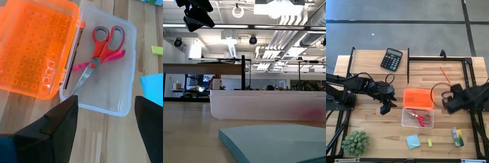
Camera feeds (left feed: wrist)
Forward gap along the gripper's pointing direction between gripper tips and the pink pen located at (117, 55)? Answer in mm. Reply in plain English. The fingertips would draw even with the pink pen located at (117, 55) after a forward move of 251 millimeters.
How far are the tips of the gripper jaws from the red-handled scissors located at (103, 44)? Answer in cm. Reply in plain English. From the end effector fingertips to the red-handled scissors located at (103, 44) it is 25.2 centimeters.
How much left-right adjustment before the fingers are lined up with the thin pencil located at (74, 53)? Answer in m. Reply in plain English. The sideways correction needed to align the end effector with the thin pencil located at (74, 53) is 0.050 meters to the left.
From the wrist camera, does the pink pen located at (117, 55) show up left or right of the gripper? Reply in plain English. To reach the pink pen located at (117, 55), the hand has to go right.
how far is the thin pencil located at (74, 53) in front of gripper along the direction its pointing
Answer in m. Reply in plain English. In the gripper's forward direction, the gap from the tips to the thin pencil located at (74, 53) measures 0.209 meters.
